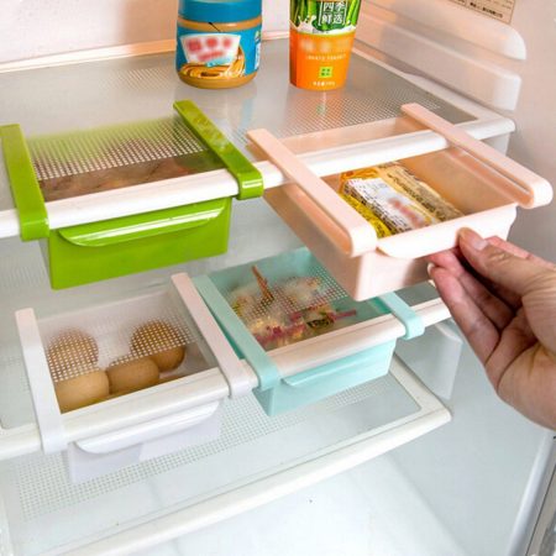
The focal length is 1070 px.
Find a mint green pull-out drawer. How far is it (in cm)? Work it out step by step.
Location: (330, 295)
Endpoints: (197, 288), (389, 362)
Apparent size = sqrt((389 - 197)^2 + (362 - 288)^2) = 206 px
Real size: about 19.2 cm
Depth = focal length * real size / apparent size = 1070 * 19.2 / 206 = 99.7 cm
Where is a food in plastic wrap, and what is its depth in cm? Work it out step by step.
Location: (394, 199)
Endpoints: (340, 183), (461, 215)
Apparent size = sqrt((461 - 340)^2 + (215 - 183)^2) = 125 px
Real size: about 10.7 cm
Depth = focal length * real size / apparent size = 1070 * 10.7 / 125 = 91.6 cm
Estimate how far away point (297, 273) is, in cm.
107.4
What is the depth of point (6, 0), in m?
1.040
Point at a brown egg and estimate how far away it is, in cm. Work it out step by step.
Location: (82, 389)
Endpoints: (58, 399), (108, 379)
Apparent size = sqrt((108 - 58)^2 + (399 - 379)^2) = 54 px
Real size: about 4.5 cm
Depth = focal length * real size / apparent size = 1070 * 4.5 / 54 = 89.2 cm
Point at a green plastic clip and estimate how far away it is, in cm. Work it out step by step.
Location: (223, 150)
Endpoints: (179, 100), (261, 194)
Apparent size = sqrt((261 - 179)^2 + (194 - 100)^2) = 125 px
Real size: about 10.2 cm
Depth = focal length * real size / apparent size = 1070 * 10.2 / 125 = 87.3 cm
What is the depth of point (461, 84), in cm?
103.9
